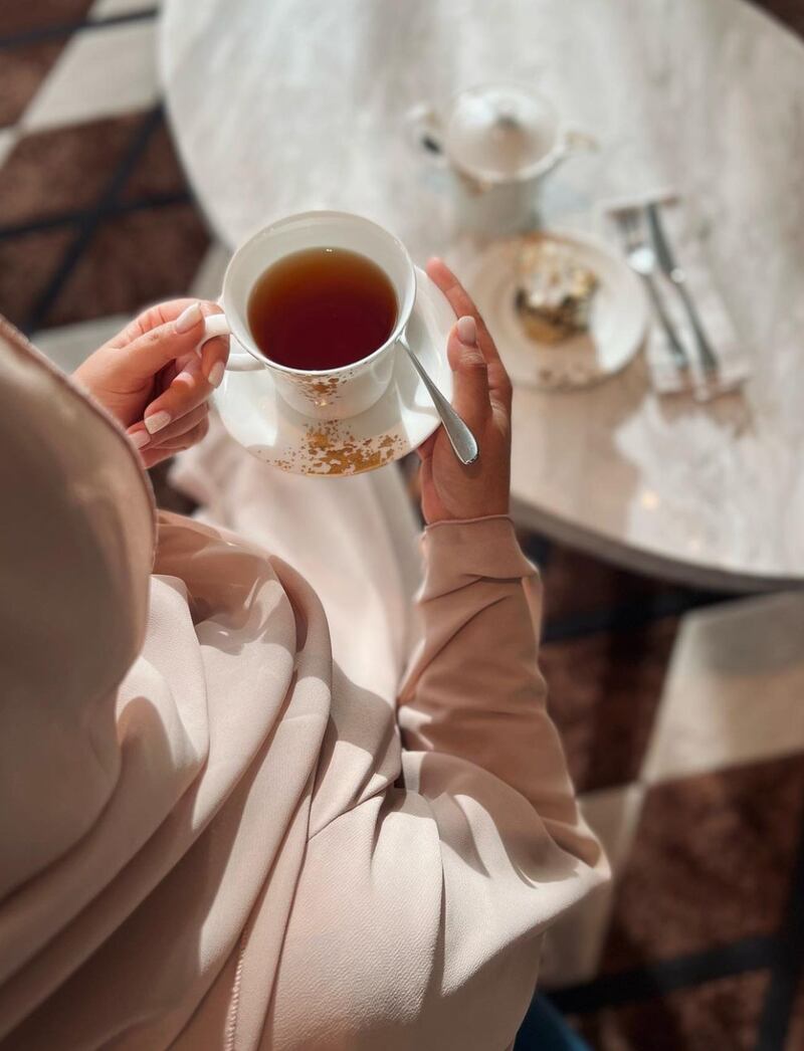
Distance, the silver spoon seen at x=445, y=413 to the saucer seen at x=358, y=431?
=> about 6.3 cm
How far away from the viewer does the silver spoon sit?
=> about 78.5 cm
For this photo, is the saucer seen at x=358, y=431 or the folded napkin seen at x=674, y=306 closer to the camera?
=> the saucer
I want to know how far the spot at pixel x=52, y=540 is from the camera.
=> about 59.3 cm
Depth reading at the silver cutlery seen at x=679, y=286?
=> about 104.1 cm
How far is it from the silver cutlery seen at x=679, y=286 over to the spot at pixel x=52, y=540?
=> about 61.0 cm
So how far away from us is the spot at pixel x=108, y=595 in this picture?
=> about 61.4 cm
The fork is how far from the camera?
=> about 104.6 cm
